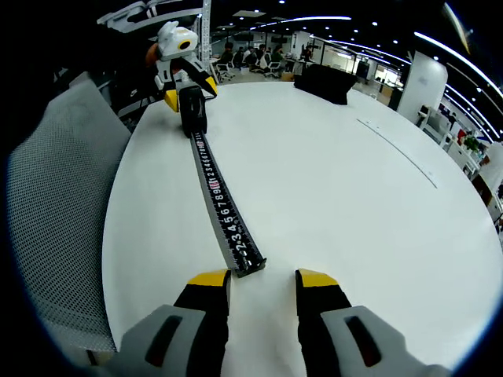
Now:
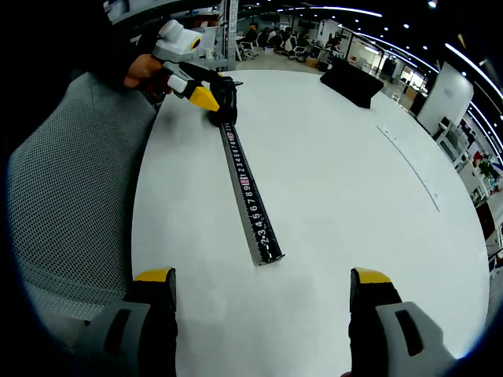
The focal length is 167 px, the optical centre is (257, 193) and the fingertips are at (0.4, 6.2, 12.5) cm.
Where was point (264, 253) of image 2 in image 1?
[241, 261]
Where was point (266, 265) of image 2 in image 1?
[247, 275]
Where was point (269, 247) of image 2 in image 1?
[247, 253]
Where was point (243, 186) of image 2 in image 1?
[212, 190]
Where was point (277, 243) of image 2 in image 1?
[256, 247]
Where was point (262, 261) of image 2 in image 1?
[240, 270]
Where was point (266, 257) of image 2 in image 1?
[243, 265]
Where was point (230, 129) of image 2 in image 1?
[200, 137]
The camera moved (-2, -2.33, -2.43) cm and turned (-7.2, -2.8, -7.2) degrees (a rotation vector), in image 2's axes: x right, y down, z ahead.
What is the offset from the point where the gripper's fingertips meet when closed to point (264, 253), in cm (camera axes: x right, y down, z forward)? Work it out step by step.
In image 1: (241, 261)
Lens distortion: too large to triangulate
Estimated depth: about 15.3 cm
Right of the camera: about 0.7 cm
Down from the camera: about 5.8 cm
From the fingertips = (right, down, depth) - fingertips = (0.7, 5.8, 15.3) - (0.4, 6.2, 12.5) = (0.3, -0.4, 2.8) cm
Would closing now pinch that exact spot? no
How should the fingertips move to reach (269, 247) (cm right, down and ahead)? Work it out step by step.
In image 1: (247, 253)
Lens distortion: too large to triangulate
Estimated depth: about 15.6 cm
Right of the camera: about 1.2 cm
Down from the camera: about 5.3 cm
From the fingertips = (right, down, depth) - fingertips = (1.2, 5.3, 15.6) - (0.4, 6.2, 12.5) = (0.8, -0.9, 3.1) cm
Would closing now pinch that exact spot? no
